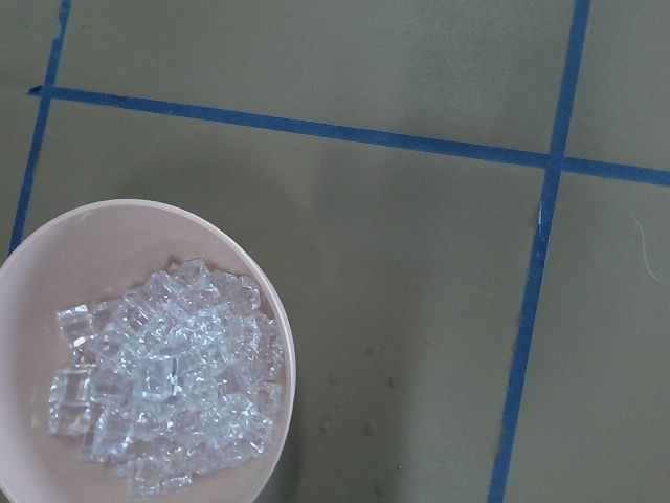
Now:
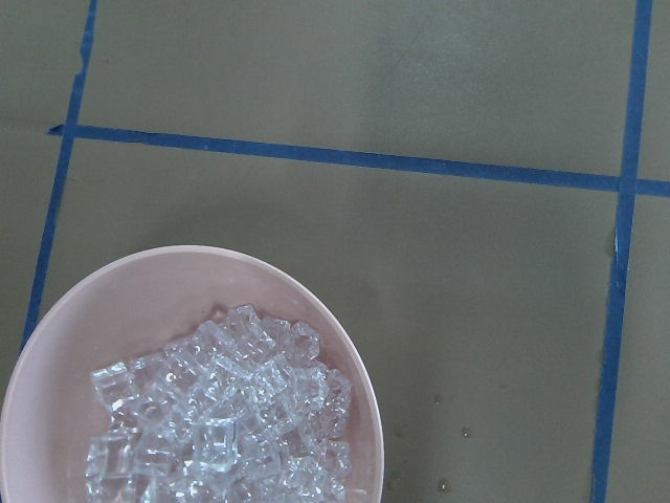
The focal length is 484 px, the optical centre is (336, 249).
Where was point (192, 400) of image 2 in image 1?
[141, 340]
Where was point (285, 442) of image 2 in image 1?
[225, 381]
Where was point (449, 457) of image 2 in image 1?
[375, 403]
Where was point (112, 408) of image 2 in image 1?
[73, 344]
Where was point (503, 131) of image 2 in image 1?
[444, 107]
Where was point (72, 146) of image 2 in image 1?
[49, 106]
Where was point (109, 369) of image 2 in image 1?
[72, 310]
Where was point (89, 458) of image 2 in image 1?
[52, 387]
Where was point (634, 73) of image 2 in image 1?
[571, 56]
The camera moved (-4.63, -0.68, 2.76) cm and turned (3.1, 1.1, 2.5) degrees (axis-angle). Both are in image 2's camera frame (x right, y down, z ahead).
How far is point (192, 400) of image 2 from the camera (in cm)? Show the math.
In image 1: (141, 340)
Lens distortion: small
Corrected for the turn = (141, 340) rotated by (-3.1, -1.1, -2.5) degrees = (132, 377)
Parallax in x = 132 - 192 = -60 px
Pixels from centre = 132 - 336 = -204 px
Depth = (focal length · move right - pixels from centre · move ahead) / parallax = (484 · (-4.63) - (-204) · 2.76) / (-60) = (-2240.92 - (-563.04)) / (-60) = -1677.88 / (-60) = 28.0 cm
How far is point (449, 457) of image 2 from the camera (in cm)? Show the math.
In image 1: (375, 403)
Lens distortion: small
Corrected for the turn = (375, 403) rotated by (-3.1, -1.1, -2.5) degrees = (374, 430)
Parallax in x = 374 - 449 = -75 px
Pixels from centre = 374 - 336 = 38 px
Depth = (focal length · move right - pixels from centre · move ahead) / parallax = (484 · (-4.63) - 38 · 2.76) / (-75) = (-2240.92 - 104.88) / (-75) = -2345.8 / (-75) = 31.3 cm
